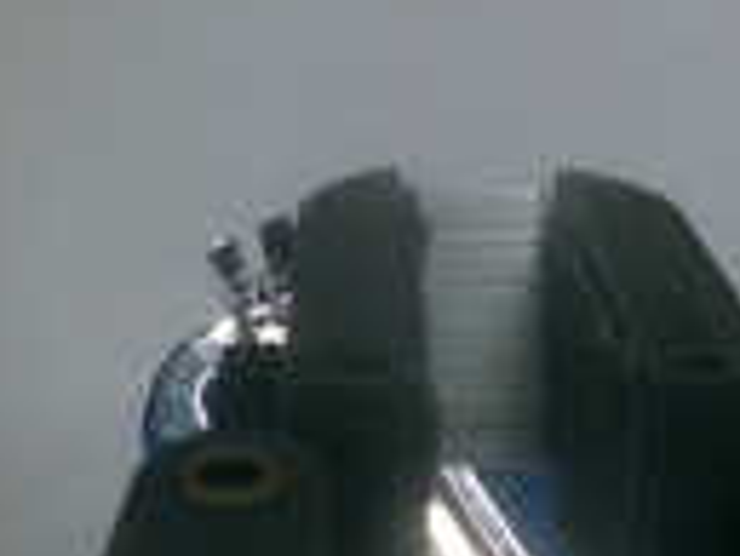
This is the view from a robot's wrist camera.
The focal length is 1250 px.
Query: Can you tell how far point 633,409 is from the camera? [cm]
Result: About 7.8 cm.
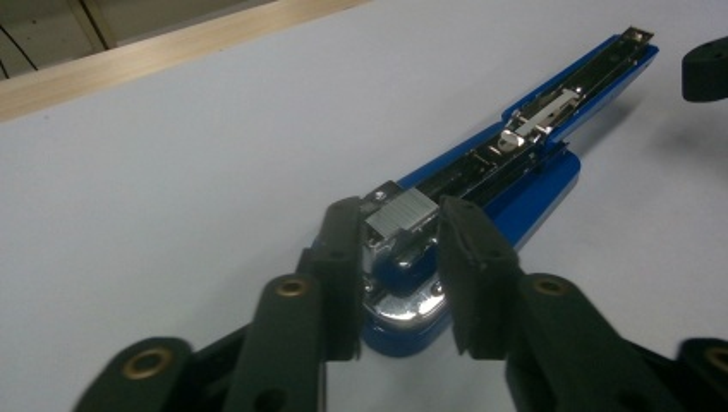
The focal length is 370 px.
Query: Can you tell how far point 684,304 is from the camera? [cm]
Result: About 14.1 cm.
